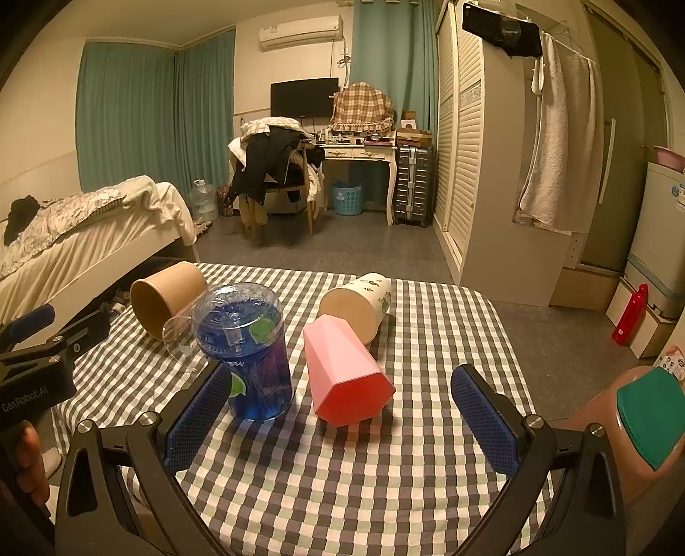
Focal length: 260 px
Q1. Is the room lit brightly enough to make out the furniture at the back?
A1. Yes, fairly well lit

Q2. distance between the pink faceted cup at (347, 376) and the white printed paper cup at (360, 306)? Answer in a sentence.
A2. The actual distance between the pink faceted cup at (347, 376) and the white printed paper cup at (360, 306) is close to 98 millimetres.

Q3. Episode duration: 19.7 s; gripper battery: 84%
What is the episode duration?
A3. 19.7 s

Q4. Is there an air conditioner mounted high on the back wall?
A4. Yes, a white air conditioner is mounted high on the wall.

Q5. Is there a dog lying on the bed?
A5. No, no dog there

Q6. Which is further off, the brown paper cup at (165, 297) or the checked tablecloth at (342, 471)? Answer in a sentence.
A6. Of the two, the brown paper cup at (165, 297) and the checked tablecloth at (342, 471), the farther is the brown paper cup.

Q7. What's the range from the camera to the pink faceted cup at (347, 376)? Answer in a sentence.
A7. The distance between the lens and the pink faceted cup at (347, 376) is 187 millimetres.

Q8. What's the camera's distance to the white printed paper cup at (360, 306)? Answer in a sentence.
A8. The white printed paper cup at (360, 306) has a depth from the camera of 273 millimetres.

